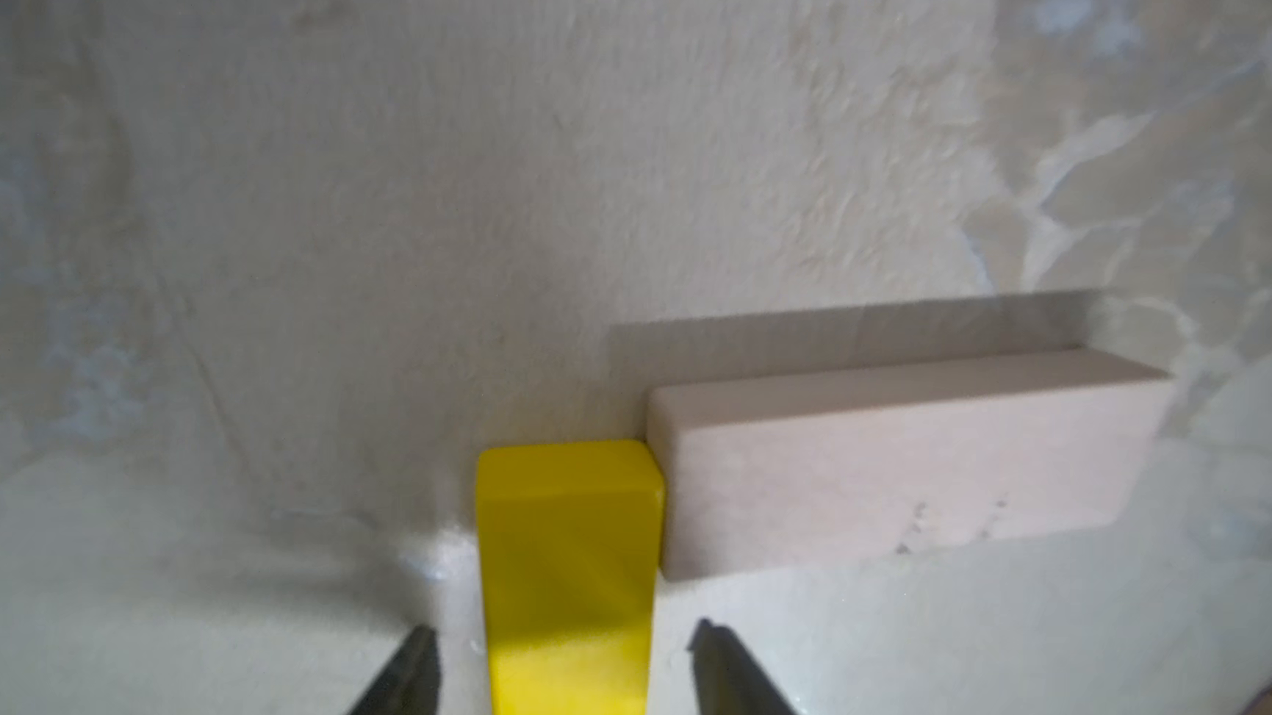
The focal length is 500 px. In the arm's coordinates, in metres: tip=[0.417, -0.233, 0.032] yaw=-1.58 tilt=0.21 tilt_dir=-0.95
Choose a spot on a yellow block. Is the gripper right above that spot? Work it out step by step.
Yellow block: pixel (572, 500)
Where the gripper would land: (582, 653)
Error right in the picture ≈ -0.002 m
Error up in the picture ≈ 0.037 m
Picture right, in the arm's axes = (cos(yaw), sin(yaw)) = (cos(-1.58), sin(-1.58)) = (-0.009, -1.000)
Picture up, in the arm's axes = (-sin(yaw), cos(yaw)) = (1.000, -0.009)
Move = error right × picture right + error up × picture up = -0.002 × (-0.009, -1.000) + 0.037 × (1.000, -0.009) = (0.037, 0.002) m
Target = tip + move = (0.417, -0.233) + (0.037, 0.002) = (0.454, -0.231) m
Distance to move = √(0.037² + 0.002²) = 0.037 m
Lined up (within 0.02 m)? 0.037 ≥ 0.02, so no
